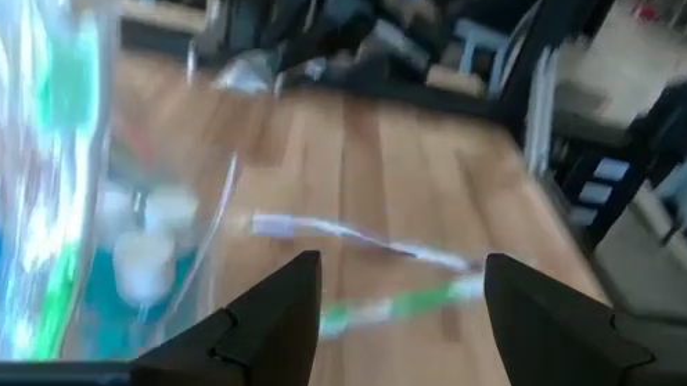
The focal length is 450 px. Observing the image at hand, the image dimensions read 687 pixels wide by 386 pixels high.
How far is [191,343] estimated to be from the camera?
6.5 cm

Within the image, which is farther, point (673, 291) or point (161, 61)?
point (673, 291)

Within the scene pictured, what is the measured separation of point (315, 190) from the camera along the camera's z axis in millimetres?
407

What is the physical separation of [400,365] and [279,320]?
0.224 meters

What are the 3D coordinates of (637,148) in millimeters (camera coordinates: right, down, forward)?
(418, -63, 615)

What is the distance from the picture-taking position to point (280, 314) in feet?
0.240

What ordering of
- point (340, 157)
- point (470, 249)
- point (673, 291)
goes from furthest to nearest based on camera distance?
point (673, 291), point (340, 157), point (470, 249)

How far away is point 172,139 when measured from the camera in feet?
1.403

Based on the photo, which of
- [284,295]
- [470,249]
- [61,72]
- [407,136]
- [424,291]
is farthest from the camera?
[407,136]

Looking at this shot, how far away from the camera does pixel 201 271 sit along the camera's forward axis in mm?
303

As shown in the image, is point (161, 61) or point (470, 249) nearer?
point (470, 249)

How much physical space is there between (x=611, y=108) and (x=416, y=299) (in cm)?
366.5

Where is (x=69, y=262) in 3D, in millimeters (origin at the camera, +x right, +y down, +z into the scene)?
(-84, 21, 141)

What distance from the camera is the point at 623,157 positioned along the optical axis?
62.1 cm

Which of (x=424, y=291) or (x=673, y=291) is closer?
(x=424, y=291)

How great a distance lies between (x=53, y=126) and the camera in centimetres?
13.5

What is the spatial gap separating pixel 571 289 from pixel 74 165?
0.137m

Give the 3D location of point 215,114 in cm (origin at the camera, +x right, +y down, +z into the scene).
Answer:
(-13.4, -8.3, 48.1)

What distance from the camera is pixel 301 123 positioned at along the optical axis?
504mm

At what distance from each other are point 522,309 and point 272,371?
0.048 meters

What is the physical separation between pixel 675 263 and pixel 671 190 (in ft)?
1.377

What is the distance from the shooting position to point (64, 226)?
138mm

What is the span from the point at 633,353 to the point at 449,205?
378mm
